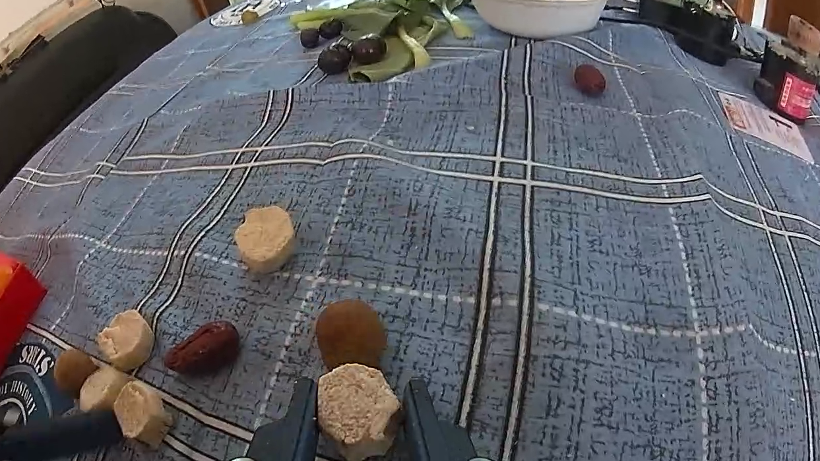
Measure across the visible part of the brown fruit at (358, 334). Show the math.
True size ≈ 2.3 cm
Endpoints: (314, 335), (386, 334)
Size in pixels = sqrt((386 - 314)^2 + (335 - 334)^2) = 72 px
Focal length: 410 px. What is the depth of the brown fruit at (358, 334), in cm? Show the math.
Depth = focal length * true size / size in pixels = 410 * 2.3 / 72 = 13.1 cm
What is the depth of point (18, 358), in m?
0.183
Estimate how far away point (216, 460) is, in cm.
12.7
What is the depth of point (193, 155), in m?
0.253
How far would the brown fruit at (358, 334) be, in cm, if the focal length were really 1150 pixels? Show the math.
Depth = focal length * true size / size in pixels = 1150 * 2.3 / 72 = 36.7 cm
